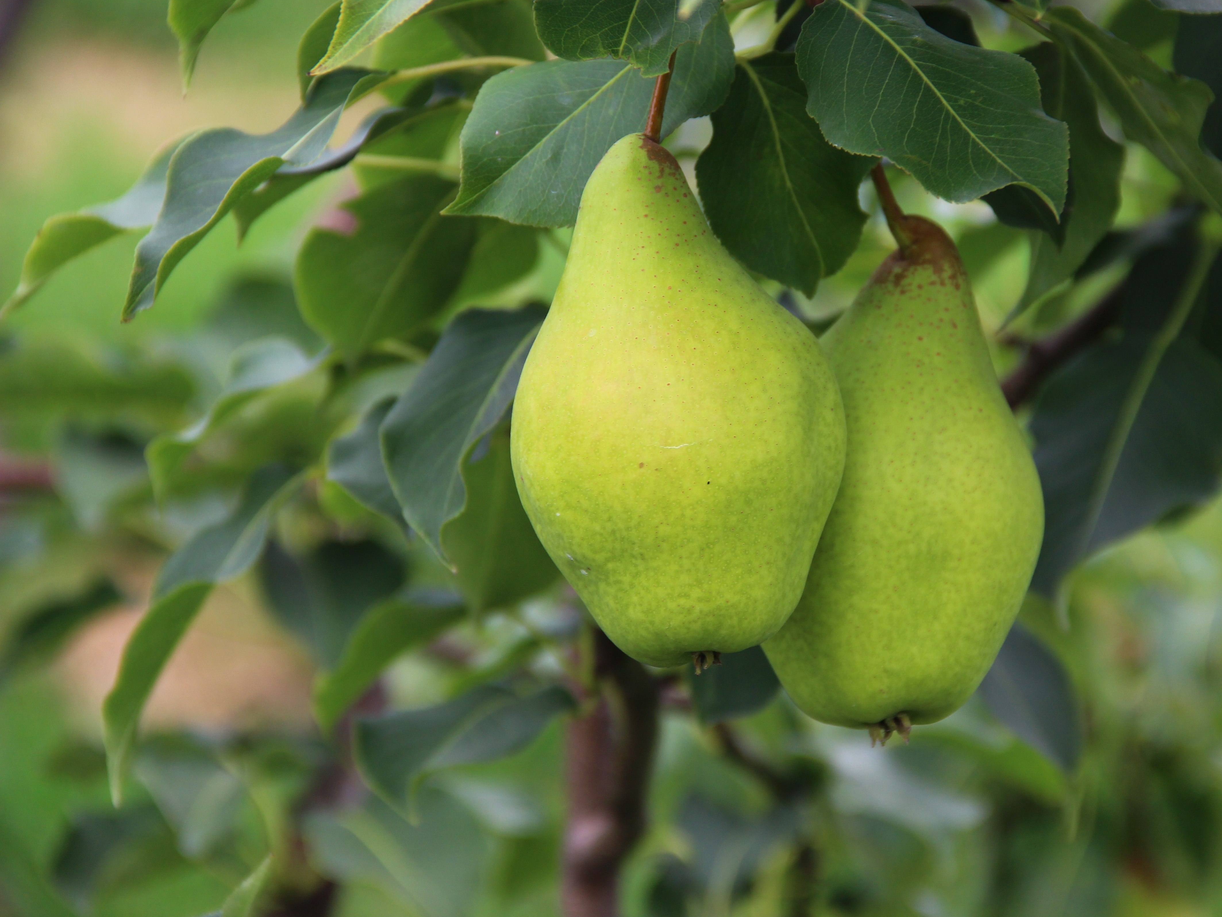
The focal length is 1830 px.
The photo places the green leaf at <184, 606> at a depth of 44.5 centimeters.
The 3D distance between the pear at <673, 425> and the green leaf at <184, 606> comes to 19.7 centimeters.
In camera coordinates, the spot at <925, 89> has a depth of 32.8 centimeters.
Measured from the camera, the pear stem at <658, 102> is 33.4 centimeters away.
